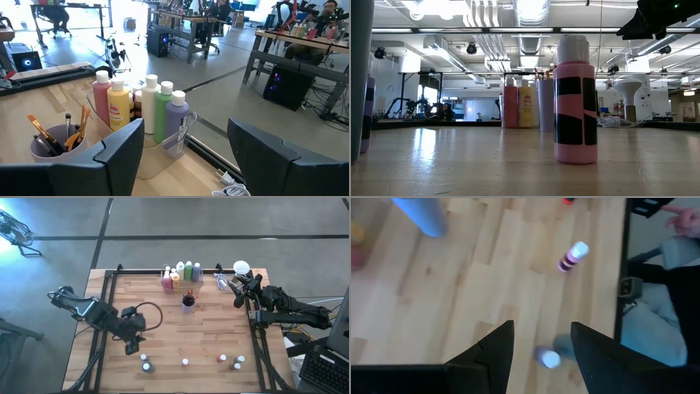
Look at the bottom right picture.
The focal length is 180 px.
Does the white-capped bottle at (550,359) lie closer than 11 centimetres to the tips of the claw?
No
